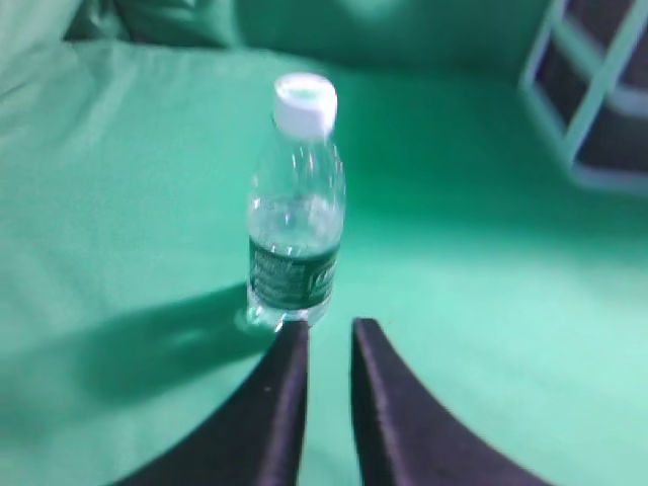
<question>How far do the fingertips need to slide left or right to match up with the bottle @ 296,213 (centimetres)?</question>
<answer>1.9 to the left</answer>
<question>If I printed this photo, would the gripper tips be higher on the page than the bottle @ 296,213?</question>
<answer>no</answer>
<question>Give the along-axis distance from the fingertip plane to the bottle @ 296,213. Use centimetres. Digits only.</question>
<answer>16.3</answer>
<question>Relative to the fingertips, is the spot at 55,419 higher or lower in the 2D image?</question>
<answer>lower</answer>
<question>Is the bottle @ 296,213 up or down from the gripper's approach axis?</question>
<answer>down</answer>
